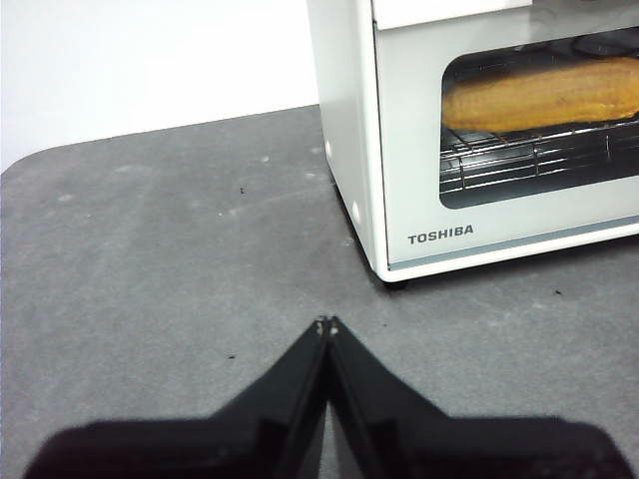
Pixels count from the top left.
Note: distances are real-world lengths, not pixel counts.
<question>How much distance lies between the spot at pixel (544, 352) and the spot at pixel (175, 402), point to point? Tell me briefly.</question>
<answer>Best guess: 21.2 cm.</answer>
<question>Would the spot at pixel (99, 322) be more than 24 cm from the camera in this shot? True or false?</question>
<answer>True</answer>
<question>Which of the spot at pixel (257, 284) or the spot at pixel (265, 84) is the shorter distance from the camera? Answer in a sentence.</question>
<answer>The spot at pixel (257, 284) is closer to the camera.</answer>
